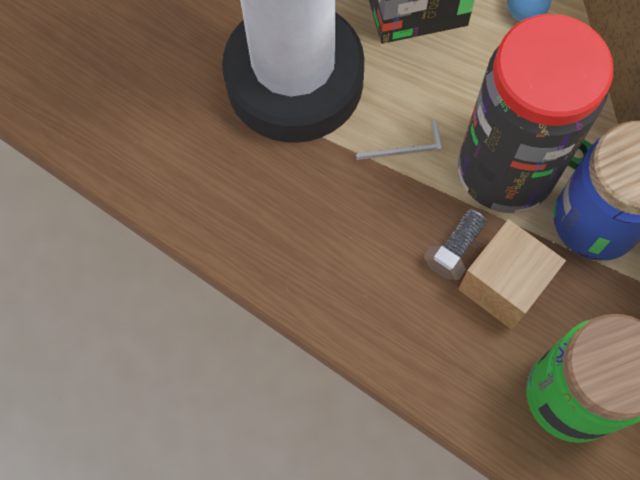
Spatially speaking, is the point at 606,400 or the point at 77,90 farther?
the point at 77,90

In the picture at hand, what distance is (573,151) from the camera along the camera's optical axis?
21.65 inches

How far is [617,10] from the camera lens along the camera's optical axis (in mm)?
627

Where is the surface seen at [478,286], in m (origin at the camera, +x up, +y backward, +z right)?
(-0.030, -0.584, 0.104)

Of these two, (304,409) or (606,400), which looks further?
(304,409)

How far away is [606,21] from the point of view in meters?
0.649

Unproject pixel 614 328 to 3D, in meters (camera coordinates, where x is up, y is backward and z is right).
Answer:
(-0.049, -0.497, 0.164)

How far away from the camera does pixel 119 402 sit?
4.123 feet

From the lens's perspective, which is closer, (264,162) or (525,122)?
(525,122)

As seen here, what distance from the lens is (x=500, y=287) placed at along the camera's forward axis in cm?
57.0

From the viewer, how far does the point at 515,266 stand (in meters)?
0.574

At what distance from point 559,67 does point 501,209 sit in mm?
144

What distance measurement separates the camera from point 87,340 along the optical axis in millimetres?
1286

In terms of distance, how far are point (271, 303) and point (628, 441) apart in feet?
0.828

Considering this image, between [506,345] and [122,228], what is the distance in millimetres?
855

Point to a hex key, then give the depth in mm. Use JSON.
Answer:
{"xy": [408, 149], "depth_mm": 646}

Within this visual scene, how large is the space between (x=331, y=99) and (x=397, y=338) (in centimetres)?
17.2

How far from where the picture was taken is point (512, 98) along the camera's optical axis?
49.7cm
